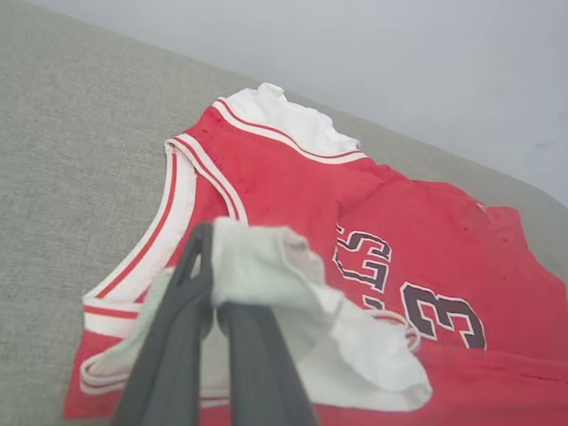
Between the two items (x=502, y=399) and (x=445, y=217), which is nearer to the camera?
(x=502, y=399)

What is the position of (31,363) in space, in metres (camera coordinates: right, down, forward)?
(-0.121, 0.074, 0.152)

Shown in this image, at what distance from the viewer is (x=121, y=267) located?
196 millimetres

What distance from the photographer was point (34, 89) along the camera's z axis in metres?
0.251

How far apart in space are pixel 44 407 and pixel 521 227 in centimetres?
51.0

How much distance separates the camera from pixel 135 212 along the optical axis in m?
0.225

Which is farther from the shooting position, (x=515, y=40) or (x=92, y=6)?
(x=515, y=40)

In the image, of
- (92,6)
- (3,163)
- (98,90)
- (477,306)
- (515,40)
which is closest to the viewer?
(3,163)

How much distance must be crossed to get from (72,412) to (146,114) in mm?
229

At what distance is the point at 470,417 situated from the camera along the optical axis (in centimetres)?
25.3

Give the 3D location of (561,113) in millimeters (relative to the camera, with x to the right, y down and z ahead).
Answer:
(529, -192, 736)

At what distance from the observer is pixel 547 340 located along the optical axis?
349 mm

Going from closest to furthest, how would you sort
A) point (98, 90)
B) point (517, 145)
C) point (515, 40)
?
point (98, 90) < point (515, 40) < point (517, 145)

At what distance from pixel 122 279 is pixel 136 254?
0.019m

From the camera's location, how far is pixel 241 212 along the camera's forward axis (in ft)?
0.850

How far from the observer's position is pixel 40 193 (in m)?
0.200

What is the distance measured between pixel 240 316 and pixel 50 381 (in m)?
0.141

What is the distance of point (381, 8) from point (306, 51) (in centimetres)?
12.4

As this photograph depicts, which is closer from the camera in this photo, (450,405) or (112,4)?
(450,405)

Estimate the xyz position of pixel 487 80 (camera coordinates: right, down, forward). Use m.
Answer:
(0.356, -0.235, 0.666)

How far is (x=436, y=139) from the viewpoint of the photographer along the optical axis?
29.80 inches

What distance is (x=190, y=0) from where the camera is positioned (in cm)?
49.9

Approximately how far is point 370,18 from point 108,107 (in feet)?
1.474
